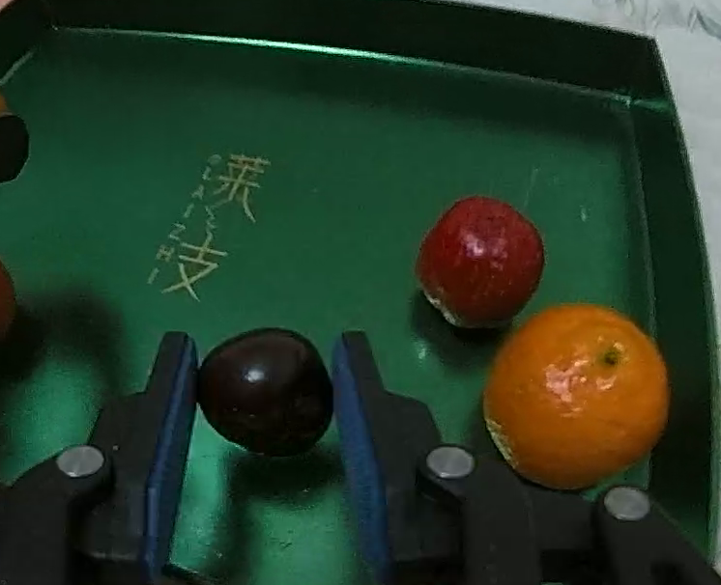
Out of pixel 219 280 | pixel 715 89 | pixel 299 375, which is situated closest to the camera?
pixel 299 375

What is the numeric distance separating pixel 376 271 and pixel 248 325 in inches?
1.64

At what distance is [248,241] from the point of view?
0.186 meters

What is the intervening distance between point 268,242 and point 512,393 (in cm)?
9.3

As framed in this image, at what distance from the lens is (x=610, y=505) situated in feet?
0.235

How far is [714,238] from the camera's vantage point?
0.606 feet

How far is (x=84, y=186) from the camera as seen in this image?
0.199 metres

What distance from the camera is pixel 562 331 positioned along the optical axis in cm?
12.9

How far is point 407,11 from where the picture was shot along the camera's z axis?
221 mm

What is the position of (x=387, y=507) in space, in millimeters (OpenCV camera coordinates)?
(4, 28, 75)

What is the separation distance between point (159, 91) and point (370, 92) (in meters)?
0.089

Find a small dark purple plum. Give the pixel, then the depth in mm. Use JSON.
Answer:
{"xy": [269, 392], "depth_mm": 109}

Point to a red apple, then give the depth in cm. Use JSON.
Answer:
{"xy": [477, 258], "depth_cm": 14.6}

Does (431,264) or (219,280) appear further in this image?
(219,280)

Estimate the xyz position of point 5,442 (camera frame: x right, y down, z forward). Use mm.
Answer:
(-98, 47, 145)

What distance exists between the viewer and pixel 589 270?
0.182 m

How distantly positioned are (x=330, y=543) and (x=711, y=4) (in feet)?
1.026

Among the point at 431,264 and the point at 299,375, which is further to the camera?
the point at 431,264

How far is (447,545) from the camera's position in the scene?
0.070m
